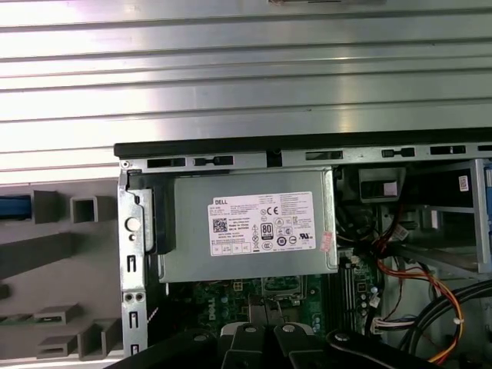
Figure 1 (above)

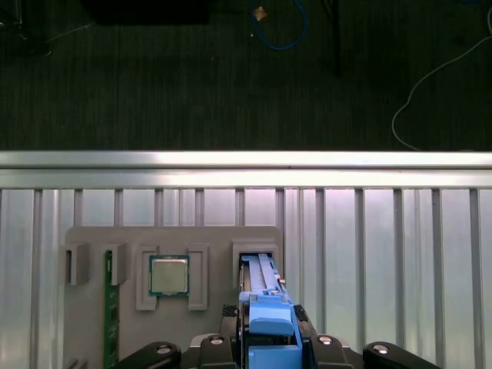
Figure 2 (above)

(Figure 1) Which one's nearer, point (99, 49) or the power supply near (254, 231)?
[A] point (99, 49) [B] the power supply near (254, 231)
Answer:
B
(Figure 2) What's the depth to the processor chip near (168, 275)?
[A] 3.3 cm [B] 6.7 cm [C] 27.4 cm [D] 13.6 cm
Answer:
C
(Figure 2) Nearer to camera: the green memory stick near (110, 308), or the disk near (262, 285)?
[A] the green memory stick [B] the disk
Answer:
B
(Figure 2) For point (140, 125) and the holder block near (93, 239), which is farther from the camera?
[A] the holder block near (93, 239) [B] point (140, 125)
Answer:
B
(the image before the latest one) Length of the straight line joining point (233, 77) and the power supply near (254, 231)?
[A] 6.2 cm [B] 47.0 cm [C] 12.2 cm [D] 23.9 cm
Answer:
D
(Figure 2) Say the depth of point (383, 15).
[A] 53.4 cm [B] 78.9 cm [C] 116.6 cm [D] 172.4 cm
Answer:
C
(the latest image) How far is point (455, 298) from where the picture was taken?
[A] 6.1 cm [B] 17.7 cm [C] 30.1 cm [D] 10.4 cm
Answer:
C
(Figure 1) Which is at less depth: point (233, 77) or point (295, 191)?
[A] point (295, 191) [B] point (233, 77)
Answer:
A
